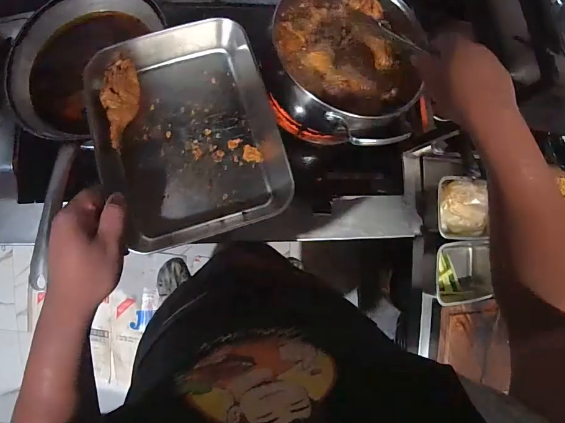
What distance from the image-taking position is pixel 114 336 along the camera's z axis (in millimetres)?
1315

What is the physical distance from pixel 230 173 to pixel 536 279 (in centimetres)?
36.1

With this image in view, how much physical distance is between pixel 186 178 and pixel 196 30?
202mm

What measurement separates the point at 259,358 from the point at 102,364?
1.254 metres

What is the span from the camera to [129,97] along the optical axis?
40.5cm

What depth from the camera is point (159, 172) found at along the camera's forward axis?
1.440 ft

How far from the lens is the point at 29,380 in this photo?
307 millimetres

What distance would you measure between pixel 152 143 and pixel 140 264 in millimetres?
1028

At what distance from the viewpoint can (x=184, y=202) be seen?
439 mm

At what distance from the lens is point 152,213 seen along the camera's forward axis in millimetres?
430

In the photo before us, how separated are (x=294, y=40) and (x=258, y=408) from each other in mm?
548

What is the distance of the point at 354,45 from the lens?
0.601 m

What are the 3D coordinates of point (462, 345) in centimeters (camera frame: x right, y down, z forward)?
(40.8, 30.3, 75.7)

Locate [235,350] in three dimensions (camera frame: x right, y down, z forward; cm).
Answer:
(-3.9, 11.5, 29.9)

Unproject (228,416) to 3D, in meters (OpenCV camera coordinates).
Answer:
(-0.036, 0.137, 0.227)

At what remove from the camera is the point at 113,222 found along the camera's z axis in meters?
0.353

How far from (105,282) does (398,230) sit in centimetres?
61.3

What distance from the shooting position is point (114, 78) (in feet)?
1.310
